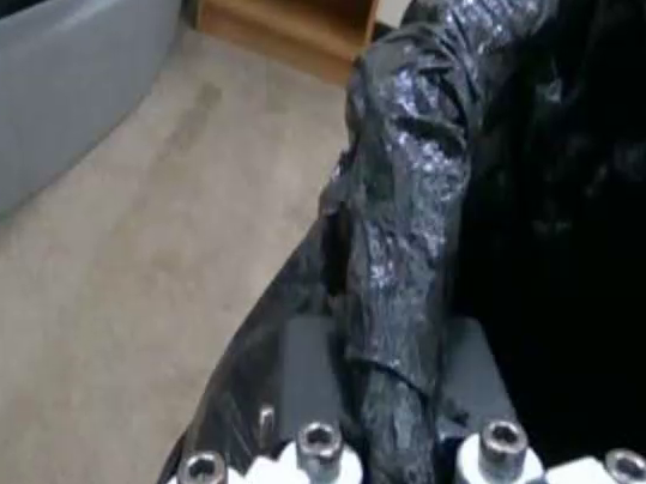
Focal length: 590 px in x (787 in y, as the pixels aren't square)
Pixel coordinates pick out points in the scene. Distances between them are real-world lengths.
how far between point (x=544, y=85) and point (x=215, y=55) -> 1227 mm
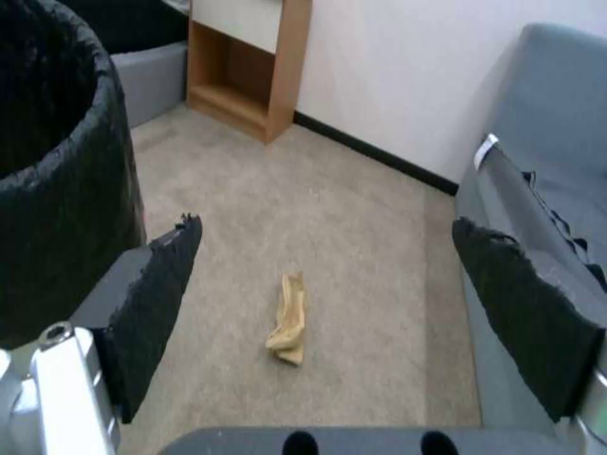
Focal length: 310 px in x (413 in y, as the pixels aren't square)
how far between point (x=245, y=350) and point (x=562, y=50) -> 1237 mm
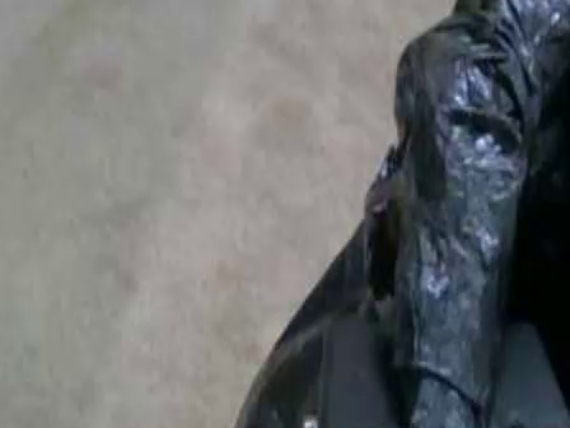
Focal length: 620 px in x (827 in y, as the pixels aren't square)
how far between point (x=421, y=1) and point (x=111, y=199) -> 722 mm
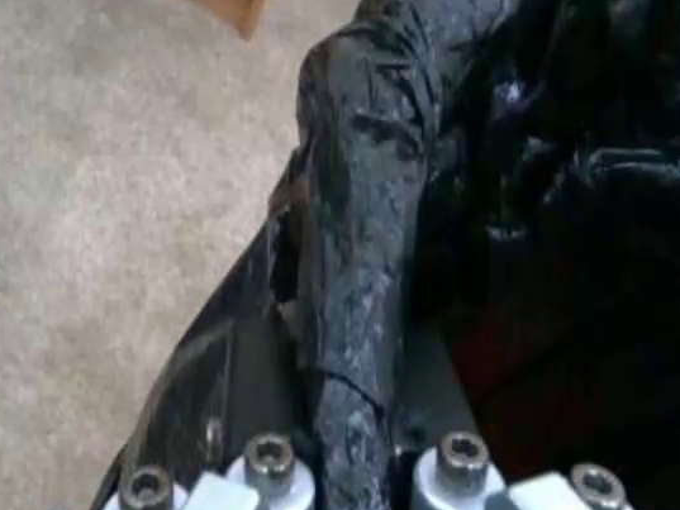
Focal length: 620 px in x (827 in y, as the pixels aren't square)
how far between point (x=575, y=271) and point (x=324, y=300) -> 128 mm
